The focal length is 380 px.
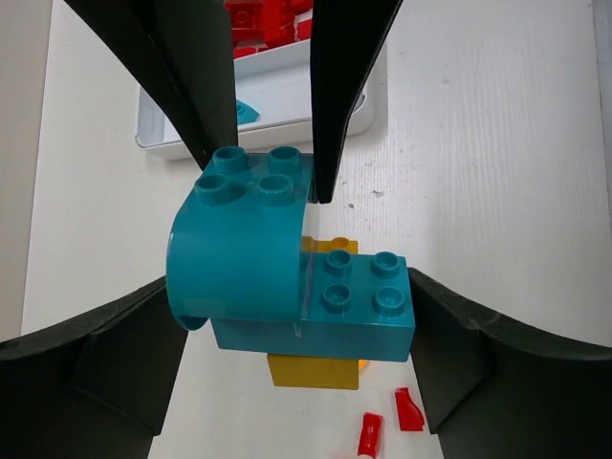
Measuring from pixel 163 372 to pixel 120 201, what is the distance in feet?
1.381

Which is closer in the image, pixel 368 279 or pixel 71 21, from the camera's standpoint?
pixel 368 279

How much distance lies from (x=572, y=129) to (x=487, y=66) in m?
0.090

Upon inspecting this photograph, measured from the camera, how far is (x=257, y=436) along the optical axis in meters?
0.375

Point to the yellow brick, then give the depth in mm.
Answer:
(310, 368), 121 mm

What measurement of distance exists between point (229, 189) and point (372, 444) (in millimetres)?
306

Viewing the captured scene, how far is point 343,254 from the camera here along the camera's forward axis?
117mm

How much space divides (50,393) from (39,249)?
1.880ft

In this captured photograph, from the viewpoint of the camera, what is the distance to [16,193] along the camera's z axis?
525mm

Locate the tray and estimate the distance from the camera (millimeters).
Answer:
[153, 135], 446 millimeters

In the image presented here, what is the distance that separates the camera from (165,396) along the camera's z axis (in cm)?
12.1

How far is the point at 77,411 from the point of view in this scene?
7.6 cm

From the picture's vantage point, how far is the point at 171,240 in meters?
0.086

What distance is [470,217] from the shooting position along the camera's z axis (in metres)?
0.323

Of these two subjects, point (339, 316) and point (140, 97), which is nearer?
point (339, 316)

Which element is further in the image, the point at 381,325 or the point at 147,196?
the point at 147,196

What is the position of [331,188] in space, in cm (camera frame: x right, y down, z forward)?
(0.8, -1.5, 12.6)

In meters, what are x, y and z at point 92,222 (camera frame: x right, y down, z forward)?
(-0.289, -0.017, 0.497)

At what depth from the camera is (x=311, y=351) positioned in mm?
114
